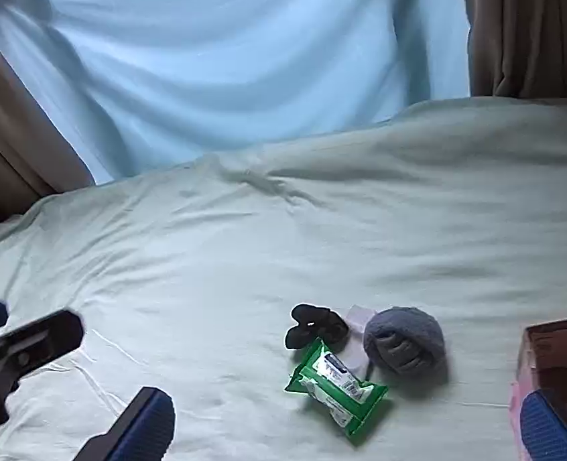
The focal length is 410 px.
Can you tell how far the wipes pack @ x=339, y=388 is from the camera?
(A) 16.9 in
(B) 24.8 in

A

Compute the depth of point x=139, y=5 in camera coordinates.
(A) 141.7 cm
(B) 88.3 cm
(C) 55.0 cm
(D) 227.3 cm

B

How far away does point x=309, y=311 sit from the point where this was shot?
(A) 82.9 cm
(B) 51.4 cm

B

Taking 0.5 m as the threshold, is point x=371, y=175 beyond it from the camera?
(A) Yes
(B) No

A

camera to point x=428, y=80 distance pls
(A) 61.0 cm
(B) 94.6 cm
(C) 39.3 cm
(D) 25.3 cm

B

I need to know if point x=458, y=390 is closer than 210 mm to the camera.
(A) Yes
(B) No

B

